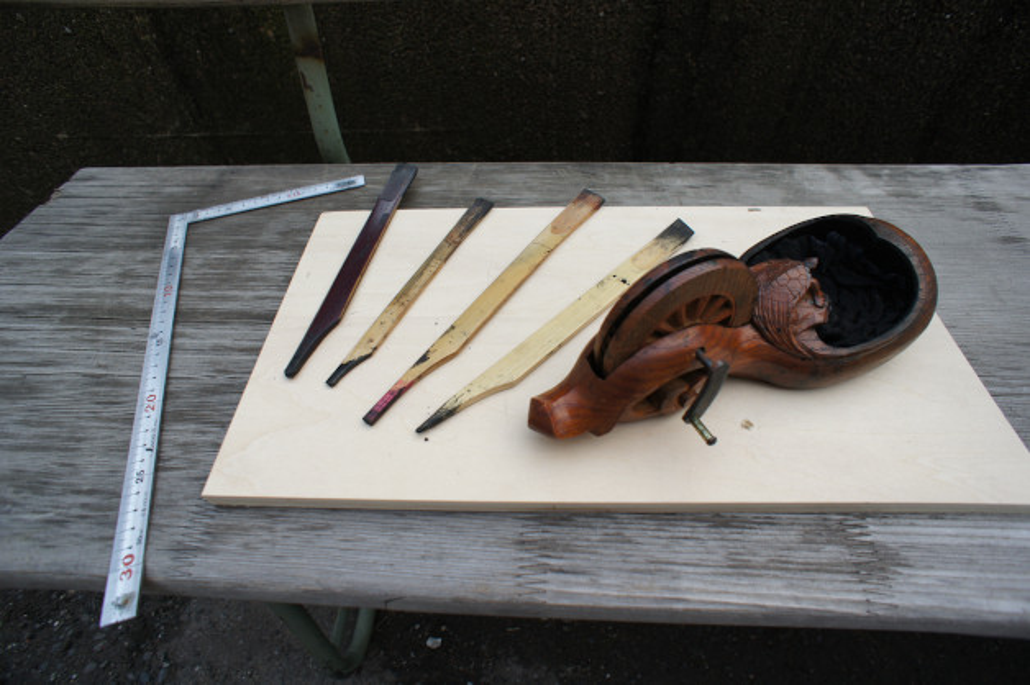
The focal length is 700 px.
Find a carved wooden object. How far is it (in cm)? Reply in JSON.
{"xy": [747, 323], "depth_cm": 42.8}
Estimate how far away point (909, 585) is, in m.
0.392
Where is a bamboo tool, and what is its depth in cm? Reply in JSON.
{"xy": [563, 325], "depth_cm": 50.0}
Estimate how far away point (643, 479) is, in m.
0.420
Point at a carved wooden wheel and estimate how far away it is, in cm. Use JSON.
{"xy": [674, 303], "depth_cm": 37.6}
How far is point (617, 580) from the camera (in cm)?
39.6
